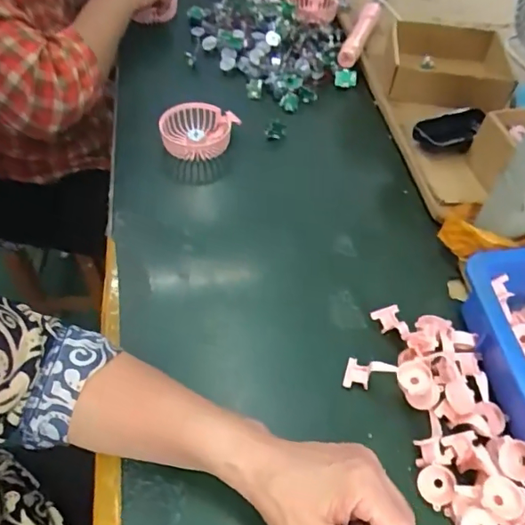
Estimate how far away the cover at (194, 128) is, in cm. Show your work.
Edges: (158, 122), (241, 122)
True size: about 11.1 cm
Size in the image = 241 - 158 = 83 px
Focal length: about 500 px
Distance = focal length * true size / size in the image = 500 * 11.1 / 83 = 66.9 cm
